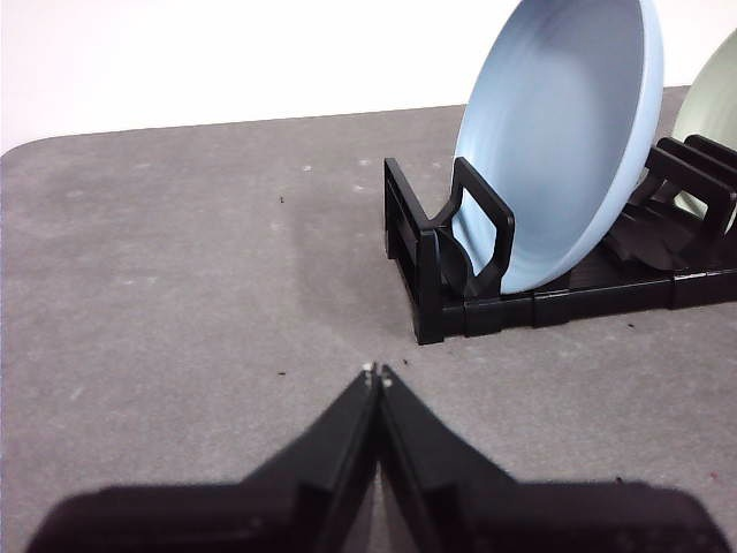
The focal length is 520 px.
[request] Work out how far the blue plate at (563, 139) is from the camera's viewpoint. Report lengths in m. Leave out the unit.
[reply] 0.325
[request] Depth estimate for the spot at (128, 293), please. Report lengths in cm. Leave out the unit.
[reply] 37.5
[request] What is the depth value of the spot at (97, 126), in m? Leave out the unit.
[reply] 0.700
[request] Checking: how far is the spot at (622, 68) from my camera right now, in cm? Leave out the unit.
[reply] 27.6
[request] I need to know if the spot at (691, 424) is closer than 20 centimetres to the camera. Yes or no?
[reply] no
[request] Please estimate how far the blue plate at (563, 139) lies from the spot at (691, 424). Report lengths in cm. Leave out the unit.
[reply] 17.5
